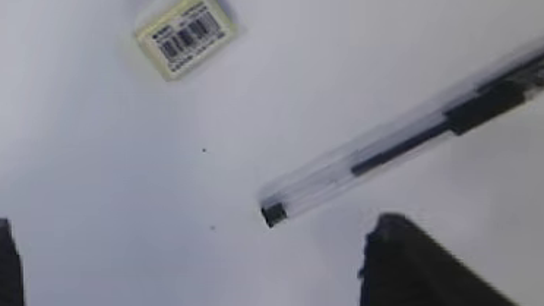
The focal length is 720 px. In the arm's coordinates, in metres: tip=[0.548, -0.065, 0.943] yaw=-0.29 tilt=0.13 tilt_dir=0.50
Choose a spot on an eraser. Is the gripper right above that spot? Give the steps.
Eraser: pixel (187, 31)
Spot straight below the gripper: (145, 29)
Gap right in the picture: about 0.015 m
Gap up in the picture: about -0.001 m
Picture right, in the arm's axes = (cos(yaw), sin(yaw)) = (cos(-0.29), sin(-0.29)) = (0.958, -0.286)
Picture up, in the arm's axes = (-sin(yaw), cos(yaw)) = (0.286, 0.958)
Move = gap right * picture right + gap up * picture up = 0.015 * (0.958, -0.286) + (-0.001) * (0.286, 0.958) = (0.014, -0.005) m
Goal = tip + move = (0.548, -0.065) + (0.014, -0.005) = (0.562, -0.070) m
Length of the move = sqrt(0.014^2 + (-0.005)^2) = 0.015 m
Lined up (within 0.02 m)? 0.015 < 0.02, so yes
